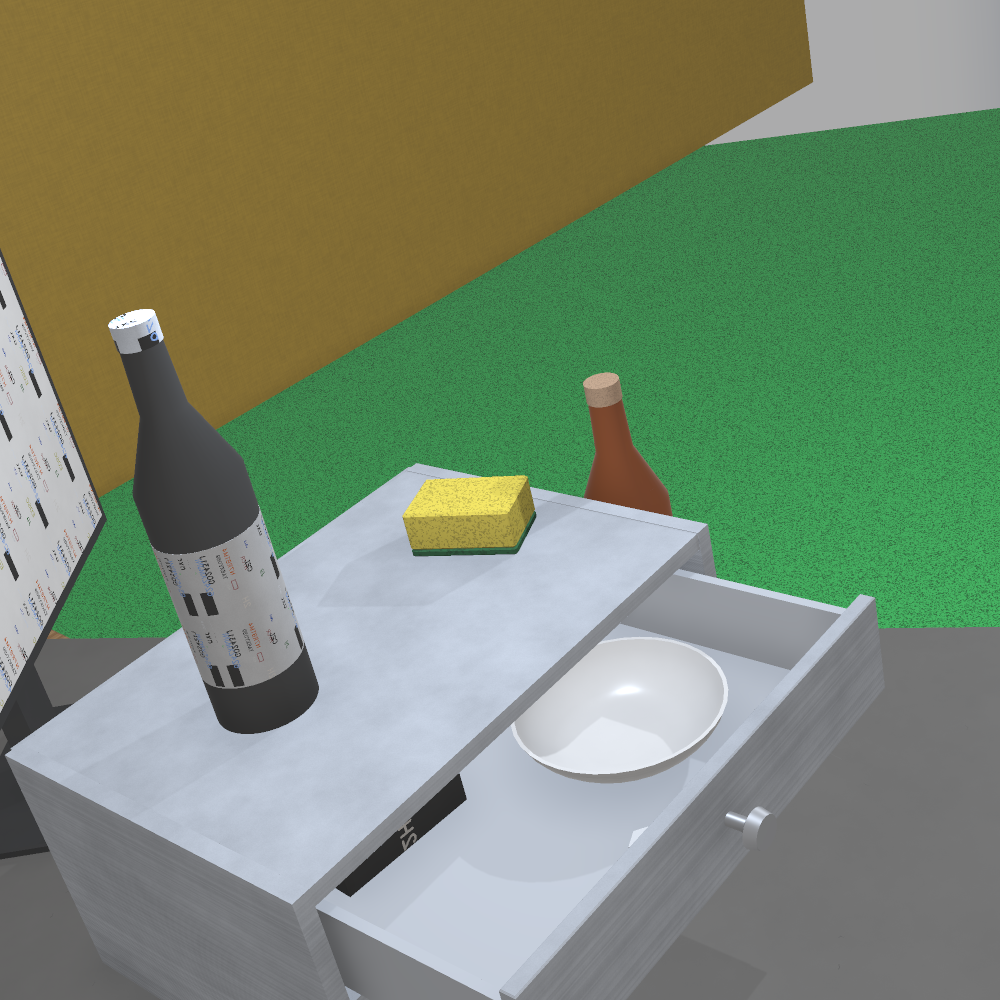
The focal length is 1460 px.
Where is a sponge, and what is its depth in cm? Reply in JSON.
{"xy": [470, 516], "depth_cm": 115.4}
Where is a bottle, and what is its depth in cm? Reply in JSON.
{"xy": [212, 546], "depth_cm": 95.2}
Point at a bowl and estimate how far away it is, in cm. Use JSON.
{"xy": [625, 711], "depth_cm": 110.7}
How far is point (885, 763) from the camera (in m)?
1.17
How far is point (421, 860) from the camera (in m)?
1.02
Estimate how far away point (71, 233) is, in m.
3.64
